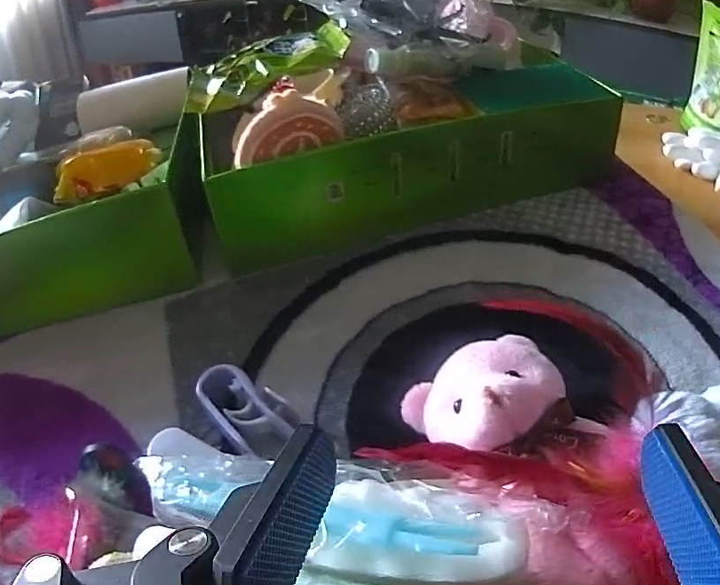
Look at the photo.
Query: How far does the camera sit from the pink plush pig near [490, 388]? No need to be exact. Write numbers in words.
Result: nineteen centimetres
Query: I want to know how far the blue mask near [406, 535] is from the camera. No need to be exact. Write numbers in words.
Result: fifteen centimetres
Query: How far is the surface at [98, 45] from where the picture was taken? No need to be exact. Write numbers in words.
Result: two hundred ten centimetres
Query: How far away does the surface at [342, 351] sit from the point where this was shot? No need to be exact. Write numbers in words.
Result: twenty-seven centimetres
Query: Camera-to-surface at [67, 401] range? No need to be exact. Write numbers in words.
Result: twenty-six centimetres
